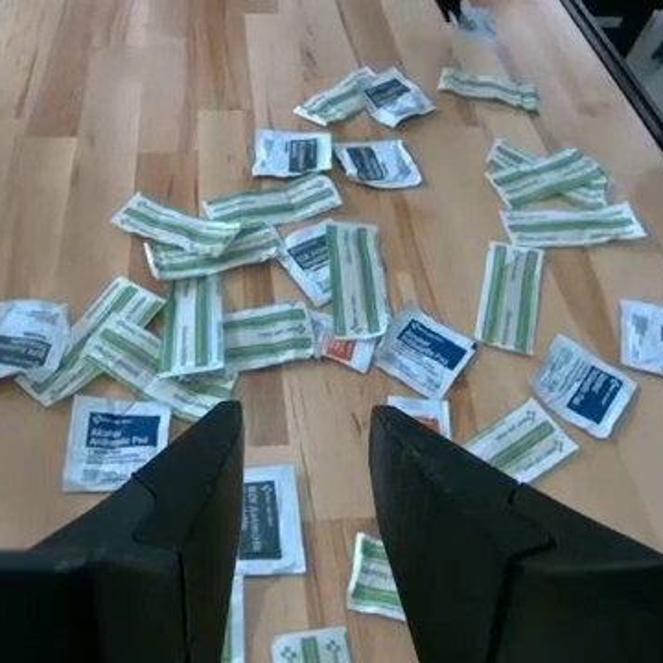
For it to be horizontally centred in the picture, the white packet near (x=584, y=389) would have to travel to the left.
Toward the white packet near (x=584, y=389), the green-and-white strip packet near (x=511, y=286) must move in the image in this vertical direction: down.
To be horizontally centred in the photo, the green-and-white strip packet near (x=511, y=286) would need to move left.
